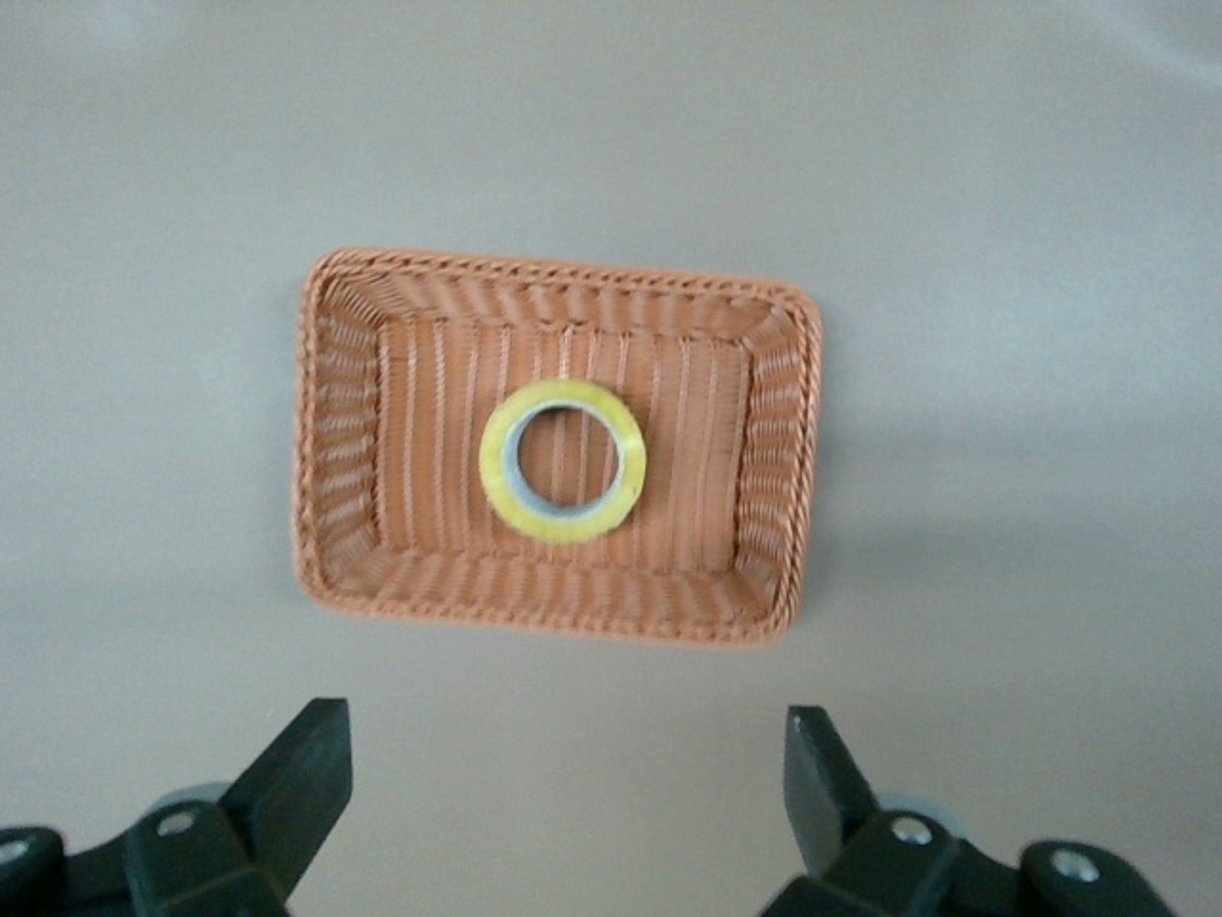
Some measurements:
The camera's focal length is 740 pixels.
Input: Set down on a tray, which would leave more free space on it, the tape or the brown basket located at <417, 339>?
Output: the tape
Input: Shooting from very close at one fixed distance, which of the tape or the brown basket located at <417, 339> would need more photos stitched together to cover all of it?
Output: the brown basket
